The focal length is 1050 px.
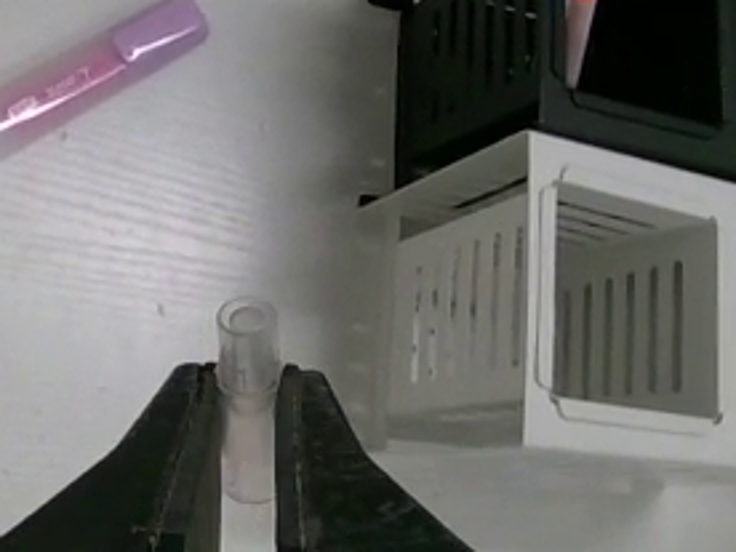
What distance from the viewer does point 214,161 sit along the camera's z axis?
0.439 m

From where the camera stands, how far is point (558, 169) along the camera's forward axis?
0.359 m

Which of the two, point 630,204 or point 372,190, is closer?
point 630,204

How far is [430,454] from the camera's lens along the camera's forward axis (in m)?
0.463

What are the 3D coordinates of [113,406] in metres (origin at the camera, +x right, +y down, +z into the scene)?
(-0.099, 0.051, 0.401)

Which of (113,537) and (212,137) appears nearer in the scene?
(113,537)

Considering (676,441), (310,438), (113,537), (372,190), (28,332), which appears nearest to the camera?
(113,537)

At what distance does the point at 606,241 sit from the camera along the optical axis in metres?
0.423

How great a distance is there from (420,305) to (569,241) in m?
0.066

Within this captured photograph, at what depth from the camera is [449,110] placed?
0.434 m

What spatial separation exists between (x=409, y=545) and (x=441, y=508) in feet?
1.282

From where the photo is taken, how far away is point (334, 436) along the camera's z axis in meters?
0.114

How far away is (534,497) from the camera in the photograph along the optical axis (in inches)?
19.32

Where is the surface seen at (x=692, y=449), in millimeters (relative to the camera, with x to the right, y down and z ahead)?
(111, 60, 367)

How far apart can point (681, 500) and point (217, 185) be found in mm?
284

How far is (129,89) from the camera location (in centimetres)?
42.4

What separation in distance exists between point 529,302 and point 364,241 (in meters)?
0.138

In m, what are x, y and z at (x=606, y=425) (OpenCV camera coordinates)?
(0.078, 0.049, 0.350)

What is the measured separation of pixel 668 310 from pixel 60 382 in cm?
23.3

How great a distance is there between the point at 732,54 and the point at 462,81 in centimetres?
10.3

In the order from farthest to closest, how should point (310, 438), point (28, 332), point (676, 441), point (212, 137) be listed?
point (212, 137), point (28, 332), point (676, 441), point (310, 438)

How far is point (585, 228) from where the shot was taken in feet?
1.344
